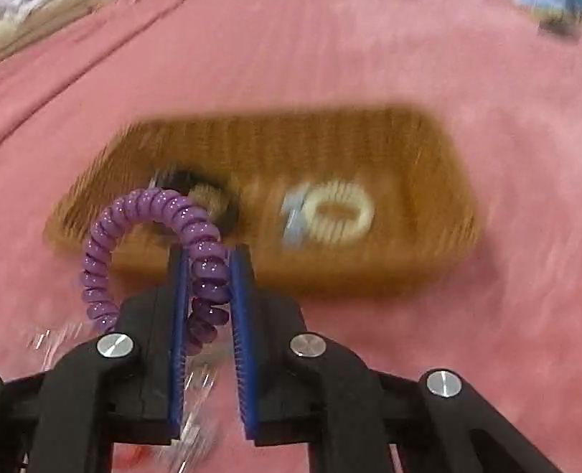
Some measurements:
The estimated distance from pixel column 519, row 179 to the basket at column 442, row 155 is 12 cm.
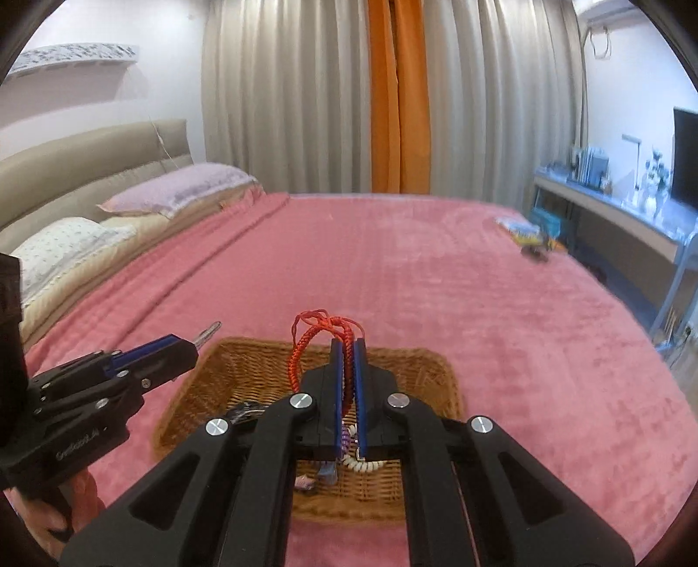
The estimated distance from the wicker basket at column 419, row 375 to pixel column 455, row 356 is 10 cm.
